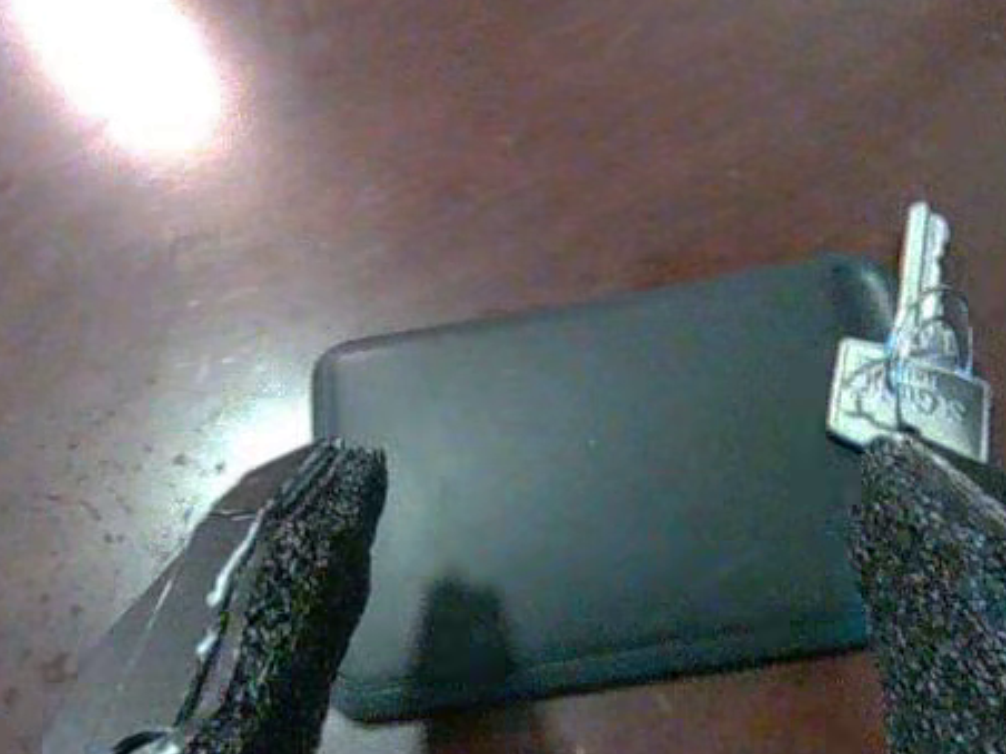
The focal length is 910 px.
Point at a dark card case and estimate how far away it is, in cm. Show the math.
Pixel: (622, 494)
Endpoints: (583, 304), (641, 680)
Apparent span = √((641 - 583)² + (680 - 304)²) = 380 px
True span ≈ 6.2 cm
Depth = focal length × true span / apparent span = 910 × 6.2 / 380 = 14.8 cm
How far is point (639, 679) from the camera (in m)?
0.129
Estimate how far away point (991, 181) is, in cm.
16.1
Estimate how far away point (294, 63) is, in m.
0.201
